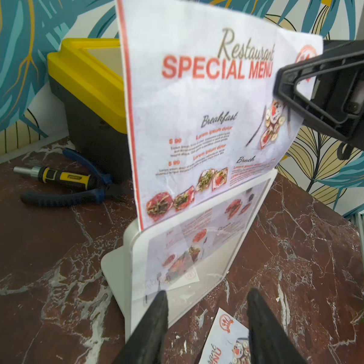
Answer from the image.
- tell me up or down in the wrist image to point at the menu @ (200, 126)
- up
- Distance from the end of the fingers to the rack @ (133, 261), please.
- 2.3 inches
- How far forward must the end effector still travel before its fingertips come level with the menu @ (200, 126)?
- 2.0 inches
